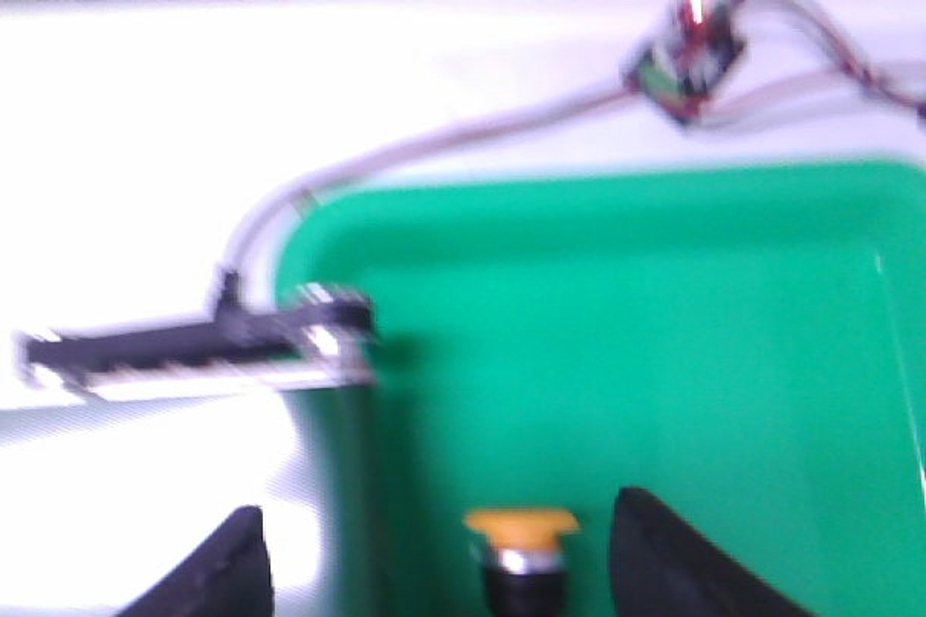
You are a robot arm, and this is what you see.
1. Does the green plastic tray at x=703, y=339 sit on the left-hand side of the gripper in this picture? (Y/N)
N
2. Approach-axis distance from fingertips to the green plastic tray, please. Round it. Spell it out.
seven inches
